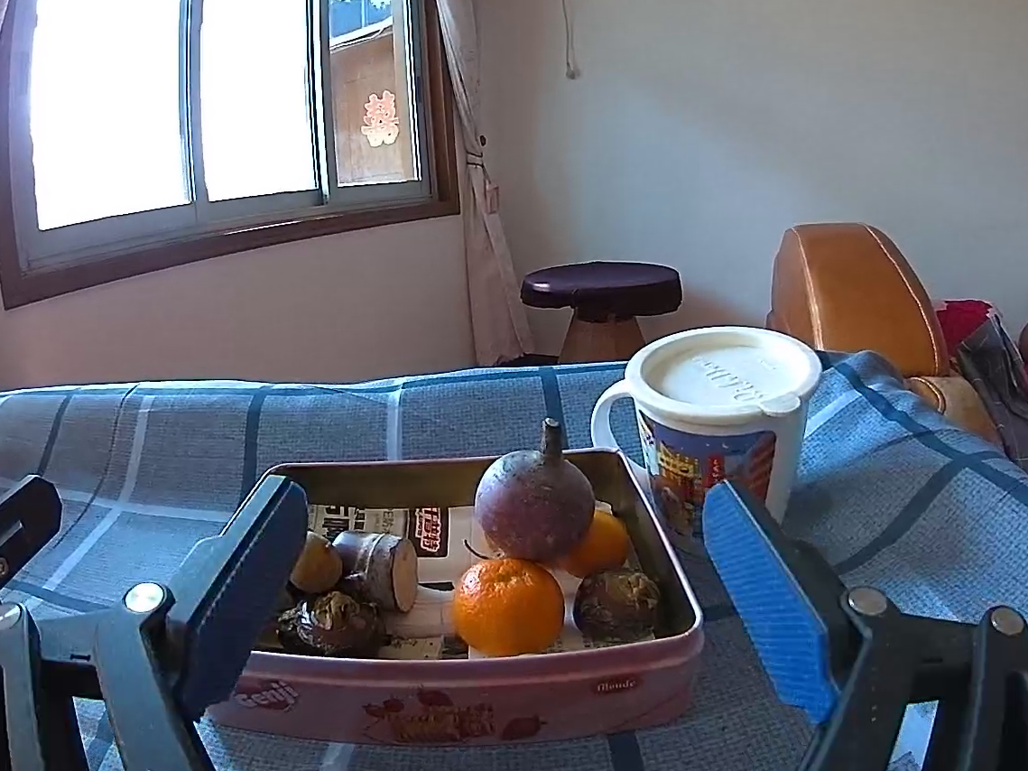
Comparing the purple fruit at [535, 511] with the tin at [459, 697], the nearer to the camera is the tin.
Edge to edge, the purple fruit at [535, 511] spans 5.0 centimetres.
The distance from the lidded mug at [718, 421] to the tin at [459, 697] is 14.9 centimetres.
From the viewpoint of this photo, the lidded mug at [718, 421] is 21.9 centimetres away.
